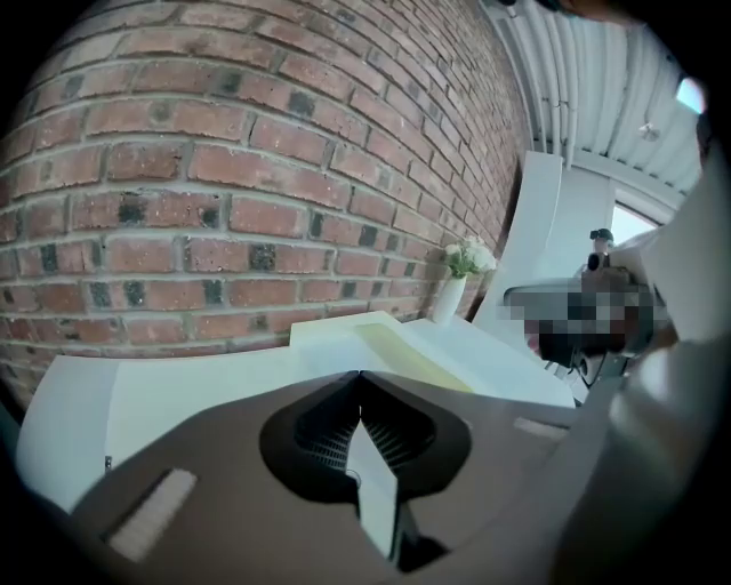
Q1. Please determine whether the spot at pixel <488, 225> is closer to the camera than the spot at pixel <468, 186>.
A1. no

